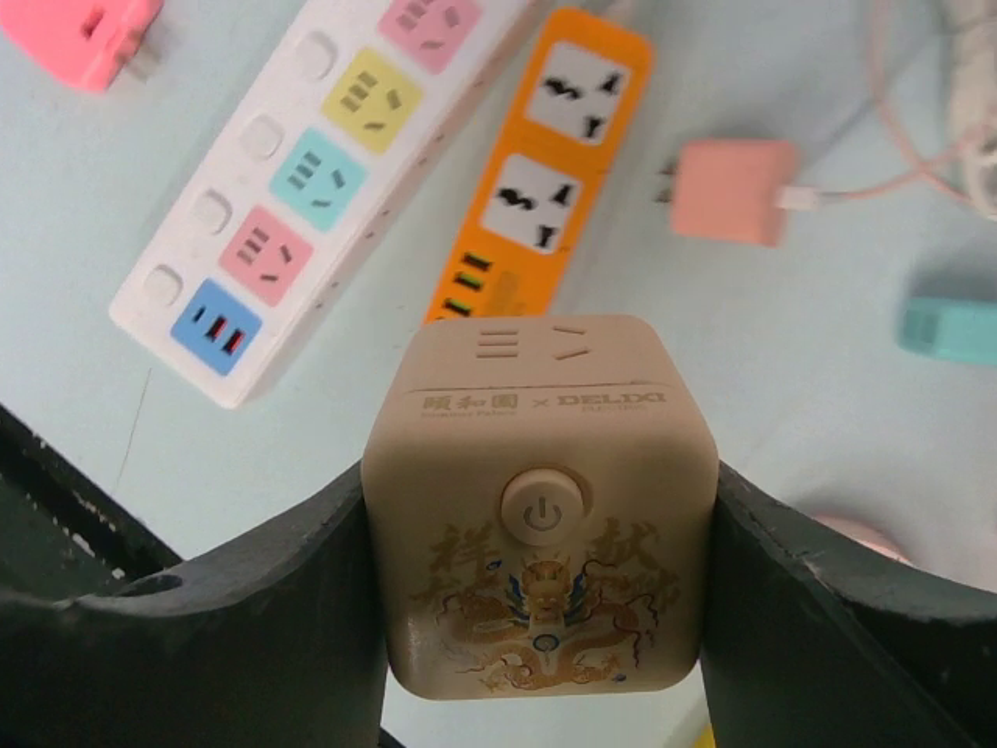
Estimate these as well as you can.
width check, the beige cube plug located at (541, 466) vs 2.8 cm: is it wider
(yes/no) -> Yes.
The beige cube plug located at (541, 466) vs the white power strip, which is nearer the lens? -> The beige cube plug.
